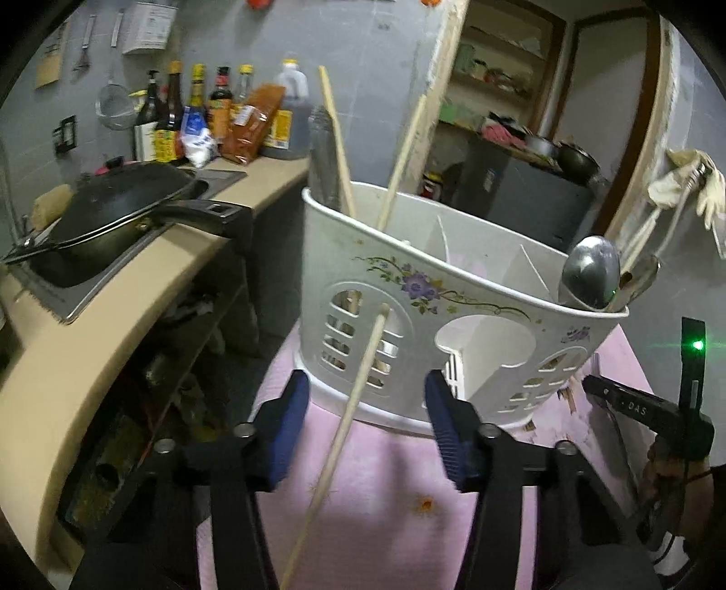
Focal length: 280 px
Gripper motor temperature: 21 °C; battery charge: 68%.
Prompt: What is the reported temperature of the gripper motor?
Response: The reported temperature of the gripper motor is 21 °C.

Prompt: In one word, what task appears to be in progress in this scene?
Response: Organizing

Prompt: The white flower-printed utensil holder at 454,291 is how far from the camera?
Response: The photo places the white flower-printed utensil holder at 454,291 at a depth of 9.8 cm.

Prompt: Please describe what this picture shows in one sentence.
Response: The picture shows a kitchen in which a white, flower-printed container holding utensils stands on a pink surface before a black gripper, with a countertop, a covered pan and bottles to the left.

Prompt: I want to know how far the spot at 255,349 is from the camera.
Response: Relative to the camera, the spot at 255,349 sits at a depth of 101.3 cm.

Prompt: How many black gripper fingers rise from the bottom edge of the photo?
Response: Two black gripper fingers rise from the bottom edge of the photo.

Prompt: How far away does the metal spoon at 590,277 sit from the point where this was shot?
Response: Measured from the camera, the metal spoon at 590,277 is 9.5 cm away.

